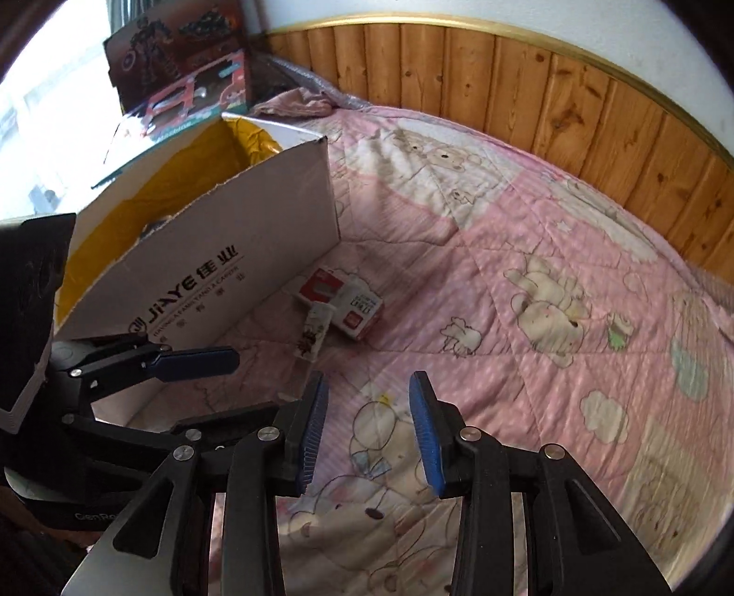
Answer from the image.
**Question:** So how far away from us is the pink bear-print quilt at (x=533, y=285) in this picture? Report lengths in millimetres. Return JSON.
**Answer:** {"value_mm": 253}

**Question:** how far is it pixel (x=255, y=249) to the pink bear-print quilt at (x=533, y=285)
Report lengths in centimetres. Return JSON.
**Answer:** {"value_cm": 25.7}

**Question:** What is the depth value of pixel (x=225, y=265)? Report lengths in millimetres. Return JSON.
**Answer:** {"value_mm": 200}

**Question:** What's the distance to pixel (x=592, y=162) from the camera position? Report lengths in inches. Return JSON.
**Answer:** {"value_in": 12.1}

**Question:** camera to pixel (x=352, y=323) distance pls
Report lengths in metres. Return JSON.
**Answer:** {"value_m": 0.224}

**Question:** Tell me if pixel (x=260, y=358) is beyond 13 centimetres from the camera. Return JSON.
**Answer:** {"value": true}

